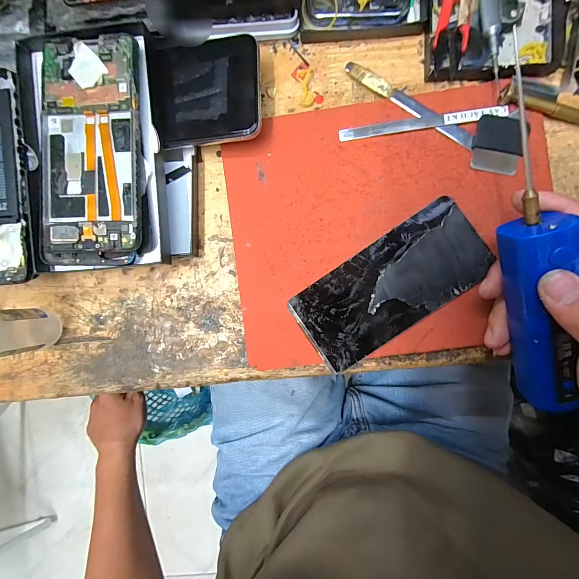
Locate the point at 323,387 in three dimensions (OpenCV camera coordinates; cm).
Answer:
(4.4, 12.9, 41.1)

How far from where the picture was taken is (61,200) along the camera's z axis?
0.763ft

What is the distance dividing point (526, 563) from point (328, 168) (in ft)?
1.111

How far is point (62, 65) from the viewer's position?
23.0 centimetres

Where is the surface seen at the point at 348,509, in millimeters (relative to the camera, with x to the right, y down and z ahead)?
(58, 216, 308)

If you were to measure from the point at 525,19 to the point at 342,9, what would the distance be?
14.2 cm

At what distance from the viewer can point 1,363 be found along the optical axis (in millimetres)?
269

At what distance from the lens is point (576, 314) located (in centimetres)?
16.5

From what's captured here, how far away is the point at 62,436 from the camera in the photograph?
1.003 m

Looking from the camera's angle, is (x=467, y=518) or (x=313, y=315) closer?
(x=313, y=315)

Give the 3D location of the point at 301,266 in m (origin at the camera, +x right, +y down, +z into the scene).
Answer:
(0.010, -0.018, 0.255)

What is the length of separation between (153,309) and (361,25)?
286 millimetres

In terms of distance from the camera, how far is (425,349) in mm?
248

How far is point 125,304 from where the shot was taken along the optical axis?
0.873 ft

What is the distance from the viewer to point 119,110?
0.749ft

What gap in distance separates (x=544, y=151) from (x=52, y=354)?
0.434m

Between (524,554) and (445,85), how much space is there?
37.3 centimetres

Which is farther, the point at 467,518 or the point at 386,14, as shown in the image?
the point at 467,518

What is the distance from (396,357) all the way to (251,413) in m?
0.198

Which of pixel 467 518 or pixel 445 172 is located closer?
pixel 445 172

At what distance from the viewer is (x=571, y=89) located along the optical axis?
247 mm
